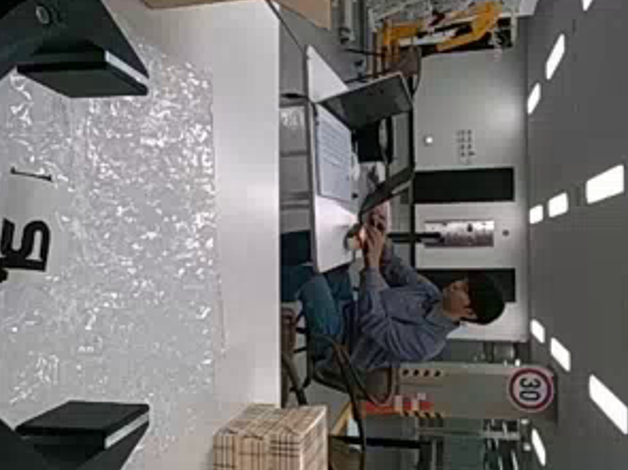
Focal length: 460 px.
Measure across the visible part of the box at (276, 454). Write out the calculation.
Physical size ≈ 12.4 cm
Opposite edges: (213, 454), (326, 454)
Size in pixels = 326 - 213 = 113 px
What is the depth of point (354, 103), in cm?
129.1
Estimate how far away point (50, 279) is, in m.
0.28
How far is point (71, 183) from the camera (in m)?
0.29
